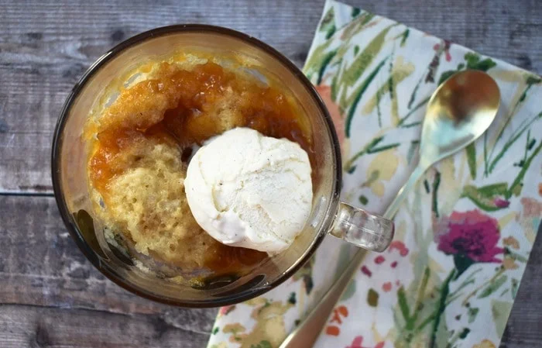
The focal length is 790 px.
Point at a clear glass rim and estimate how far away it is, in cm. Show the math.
Location: (72, 222)
Edges: (56, 126), (337, 208)
Apparent span = sqrt((337 - 56)^2 + (208 - 126)^2) = 293 px
Real span ≈ 10.0 cm
Distance from the camera = focal length * real span / apparent span = 790 * 10.0 / 293 = 27.0 cm
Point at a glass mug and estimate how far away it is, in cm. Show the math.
Location: (275, 264)
Edges: (59, 122), (391, 234)
Apparent span = sqrt((391 - 59)^2 + (234 - 122)^2) = 350 px
Real span ≈ 12.3 cm
Distance from the camera = focal length * real span / apparent span = 790 * 12.3 / 350 = 27.8 cm
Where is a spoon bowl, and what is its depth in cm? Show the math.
Location: (457, 115)
Edges: (420, 164), (488, 75)
Apparent span = sqrt((488 - 420)^2 + (164 - 75)^2) = 112 px
Real span ≈ 4.6 cm
Distance from the camera = focal length * real span / apparent span = 790 * 4.6 / 112 = 32.4 cm
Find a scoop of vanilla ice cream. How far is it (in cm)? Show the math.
Location: (251, 190)
Edges: (189, 163), (308, 215)
Apparent span = sqrt((308 - 189)^2 + (215 - 163)^2) = 130 px
Real span ≈ 4.4 cm
Distance from the camera = focal length * real span / apparent span = 790 * 4.4 / 130 = 26.7 cm
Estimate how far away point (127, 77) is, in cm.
28.3
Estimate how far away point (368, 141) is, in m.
0.320
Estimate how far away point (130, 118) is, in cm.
27.3
